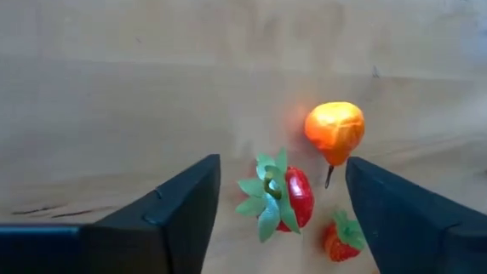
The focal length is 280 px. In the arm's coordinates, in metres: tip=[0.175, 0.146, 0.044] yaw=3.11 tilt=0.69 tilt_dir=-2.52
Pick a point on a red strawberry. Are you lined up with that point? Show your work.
Red strawberry: at (289, 199)
Going straight down, the gripper lands at: (234, 162)
Offset right in the picture ≈ 0.018 m
Offset up in the picture ≈ -0.016 m
Picture right, in the arm's axes = (cos(yaw), sin(yaw)) = (cos(3.11), sin(3.11)) = (-1.000, 0.032)
Picture up, in the arm's axes = (-sin(yaw), cos(yaw)) = (-0.032, -1.000)
Move = offset right × picture right + offset up × picture up = 0.018 × (-1.000, 0.032) + (-0.016) × (-0.032, -1.000) = (-0.017, 0.017) m
Target = tip + move = (0.175, 0.146) + (-0.017, 0.017) = (0.158, 0.163) m
Length of the move = √((-0.017)² + 0.017²) = 0.024 m
Lined up (within 0.02 m)? 0.024 ≥ 0.02, so no
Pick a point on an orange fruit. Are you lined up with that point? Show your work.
Orange fruit: at (334, 131)
Going straight down, the gripper lands at: (234, 162)
Offset right in the picture ≈ 0.043 m
Offset up in the picture ≈ 0.016 m
Picture right, in the arm's axes = (cos(yaw), sin(yaw)) = (cos(3.11), sin(3.11)) = (-1.000, 0.032)
Picture up, in the arm's axes = (-sin(yaw), cos(yaw)) = (-0.032, -1.000)
Move = offset right × picture right + offset up × picture up = 0.043 × (-1.000, 0.032) + 0.016 × (-0.032, -1.000) = (-0.044, -0.015) m
Target = tip + move = (0.175, 0.146) + (-0.044, -0.015) = (0.131, 0.131) m
Length of the move = √((-0.044)² + (-0.015)²) = 0.046 m
Lined up (within 0.02 m)? 0.046 ≥ 0.02, so no
